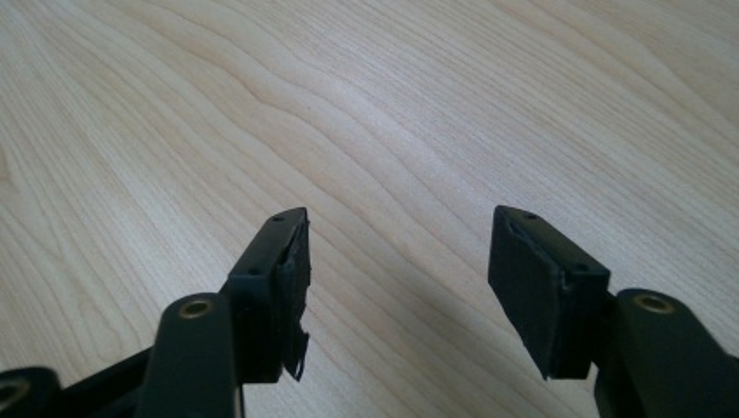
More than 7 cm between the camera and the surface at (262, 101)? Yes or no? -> Yes.
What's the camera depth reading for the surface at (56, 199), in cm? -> 16.7
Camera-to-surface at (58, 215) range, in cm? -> 16.4
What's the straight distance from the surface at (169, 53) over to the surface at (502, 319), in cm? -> 19.4
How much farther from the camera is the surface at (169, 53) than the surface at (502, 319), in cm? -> 5.5
